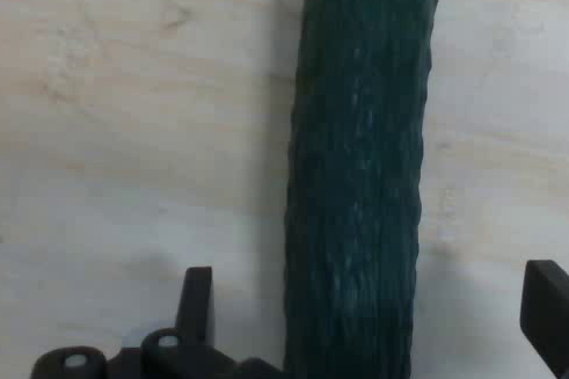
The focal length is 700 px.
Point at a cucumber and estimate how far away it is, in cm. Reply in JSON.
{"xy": [352, 214], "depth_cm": 18.7}
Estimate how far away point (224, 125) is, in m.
0.226
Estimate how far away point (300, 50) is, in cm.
20.7
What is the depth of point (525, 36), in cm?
23.6
